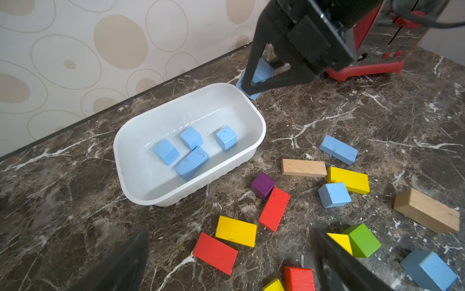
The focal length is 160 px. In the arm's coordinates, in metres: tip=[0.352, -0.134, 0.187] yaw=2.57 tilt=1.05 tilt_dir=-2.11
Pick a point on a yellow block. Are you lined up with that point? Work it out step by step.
Yellow block: at (236, 231)
Where the gripper would land if lowered vertically: (237, 249)
Offset right in the picture ≈ -0.001 m
Offset up in the picture ≈ 0.022 m
Picture right, in the arm's axes = (cos(yaw), sin(yaw)) = (cos(2.57), sin(2.57)) = (-0.841, 0.541)
Picture up, in the arm's axes = (-sin(yaw), cos(yaw)) = (-0.541, -0.841)
Move = offset right × picture right + offset up × picture up = -0.001 × (-0.841, 0.541) + 0.022 × (-0.541, -0.841) = (-0.011, -0.019) m
Goal = tip + move = (0.352, -0.134) + (-0.011, -0.019) = (0.341, -0.153) m
Length of the move = √((-0.011)² + (-0.019)²) = 0.022 m
Lined up (within 0.02 m)? 0.022 ≥ 0.02, so no
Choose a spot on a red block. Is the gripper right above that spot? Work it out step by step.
Red block: at (215, 253)
Where the gripper would land if lowered vertically: (237, 249)
Offset right in the picture ≈ -0.032 m
Offset up in the picture ≈ -0.004 m
Picture right, in the arm's axes = (cos(yaw), sin(yaw)) = (cos(2.57), sin(2.57)) = (-0.841, 0.541)
Picture up, in the arm's axes = (-sin(yaw), cos(yaw)) = (-0.541, -0.841)
Move = offset right × picture right + offset up × picture up = -0.032 × (-0.841, 0.541) + (-0.004) × (-0.541, -0.841) = (0.029, -0.014) m
Goal = tip + move = (0.352, -0.134) + (0.029, -0.014) = (0.381, -0.148) m
Length of the move = √(0.029² + (-0.014)²) = 0.032 m
Lined up (within 0.02 m)? 0.032 ≥ 0.02, so no
